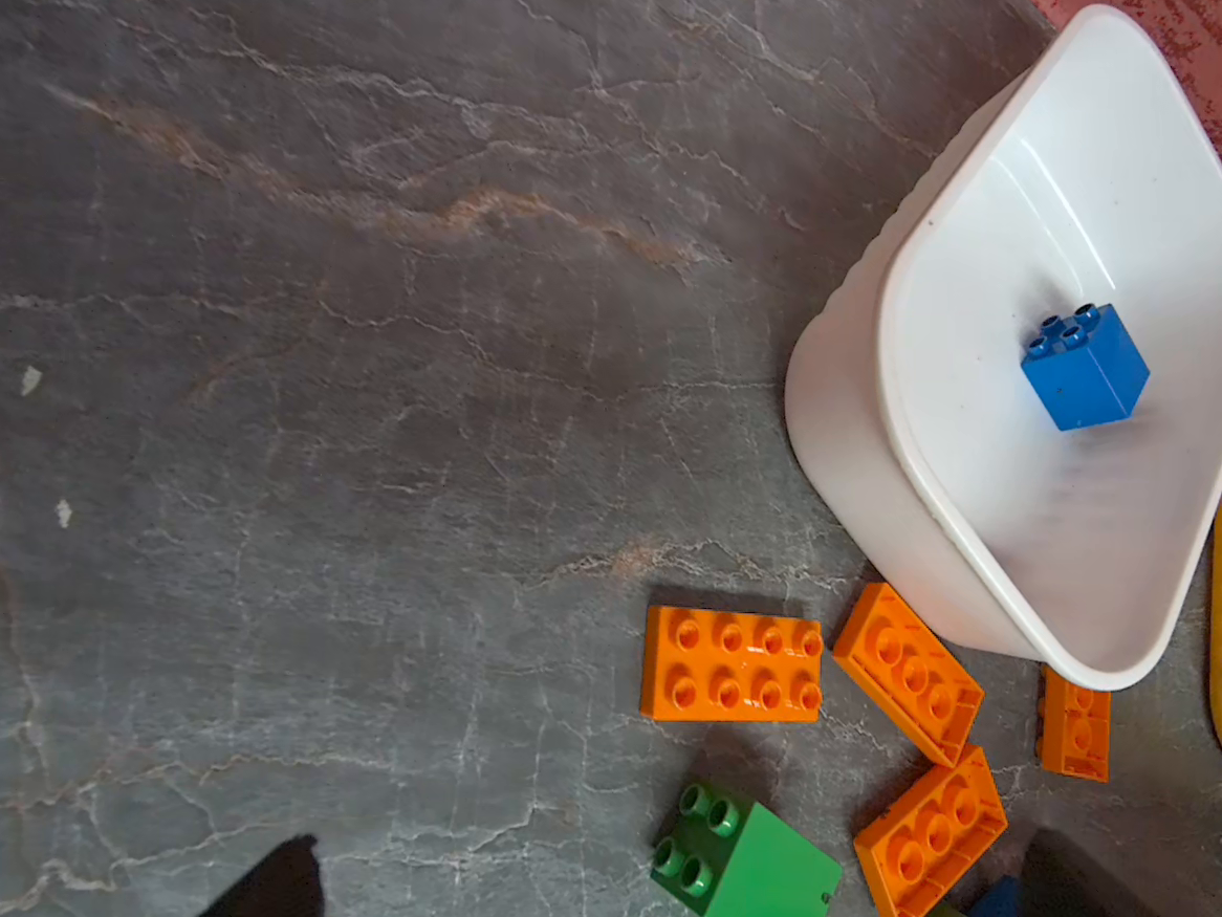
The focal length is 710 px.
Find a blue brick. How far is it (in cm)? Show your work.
Position in the image: (1081, 363)
Edges: (1057, 318), (1114, 421)
Span in pixels = sqrt((1114 - 1057)^2 + (421 - 318)^2) = 118 px
Actual span ≈ 5.0 cm
Distance = focal length * actual span / span in pixels = 710 * 5.0 / 118 = 30.1 cm
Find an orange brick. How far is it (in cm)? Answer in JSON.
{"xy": [724, 664], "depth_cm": 22.7}
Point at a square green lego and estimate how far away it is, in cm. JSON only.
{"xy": [738, 865], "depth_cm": 19.6}
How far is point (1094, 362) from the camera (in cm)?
30.6
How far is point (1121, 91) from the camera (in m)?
0.312
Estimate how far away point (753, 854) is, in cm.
19.9
